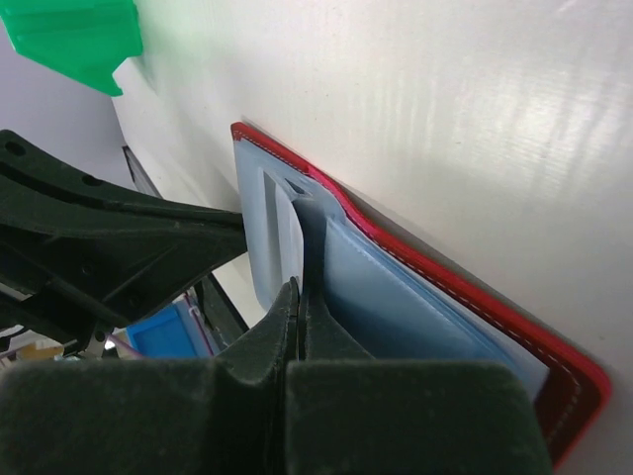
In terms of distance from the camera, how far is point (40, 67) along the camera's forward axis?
22.70 inches

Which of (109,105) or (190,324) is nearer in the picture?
(109,105)

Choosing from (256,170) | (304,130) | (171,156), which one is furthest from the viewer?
(171,156)

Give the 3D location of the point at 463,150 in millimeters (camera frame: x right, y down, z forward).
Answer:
(30, -18, 80)

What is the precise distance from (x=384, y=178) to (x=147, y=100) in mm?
318

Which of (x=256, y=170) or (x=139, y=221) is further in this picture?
(x=139, y=221)

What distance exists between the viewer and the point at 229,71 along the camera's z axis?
16.9 centimetres

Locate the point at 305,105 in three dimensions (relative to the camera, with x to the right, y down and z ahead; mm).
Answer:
(-5, -44, 127)

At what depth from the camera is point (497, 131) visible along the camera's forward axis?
72 mm

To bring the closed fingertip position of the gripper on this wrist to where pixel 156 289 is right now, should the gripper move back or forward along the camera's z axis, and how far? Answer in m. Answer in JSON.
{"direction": "forward", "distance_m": 0.055}

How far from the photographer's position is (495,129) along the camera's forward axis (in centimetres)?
7.2

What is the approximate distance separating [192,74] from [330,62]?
138 mm

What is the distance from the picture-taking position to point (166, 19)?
0.725ft

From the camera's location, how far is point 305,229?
0.448 feet

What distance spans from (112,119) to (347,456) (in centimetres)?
76.7

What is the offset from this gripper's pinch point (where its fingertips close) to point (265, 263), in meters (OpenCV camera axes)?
(-0.019, -0.008, 0.035)

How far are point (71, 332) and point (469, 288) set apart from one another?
191mm

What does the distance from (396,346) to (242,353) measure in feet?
0.166

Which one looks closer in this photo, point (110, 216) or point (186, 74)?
point (110, 216)

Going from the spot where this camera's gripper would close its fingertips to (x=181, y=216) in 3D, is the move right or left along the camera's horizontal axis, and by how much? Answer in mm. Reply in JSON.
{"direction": "left", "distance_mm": 63}

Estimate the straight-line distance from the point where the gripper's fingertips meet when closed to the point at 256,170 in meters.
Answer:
0.053

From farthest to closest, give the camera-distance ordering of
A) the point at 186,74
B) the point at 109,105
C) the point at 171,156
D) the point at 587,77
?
the point at 109,105 → the point at 171,156 → the point at 186,74 → the point at 587,77

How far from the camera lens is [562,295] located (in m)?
0.072

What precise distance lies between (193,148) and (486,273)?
9.15 inches

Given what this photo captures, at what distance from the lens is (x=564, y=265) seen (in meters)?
0.070

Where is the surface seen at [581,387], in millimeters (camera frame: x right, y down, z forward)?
(49, 27, 71)

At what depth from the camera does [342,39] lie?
10.0cm
